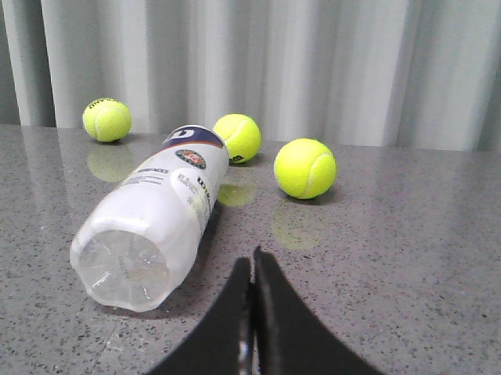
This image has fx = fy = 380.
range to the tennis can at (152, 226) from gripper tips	0.123 m
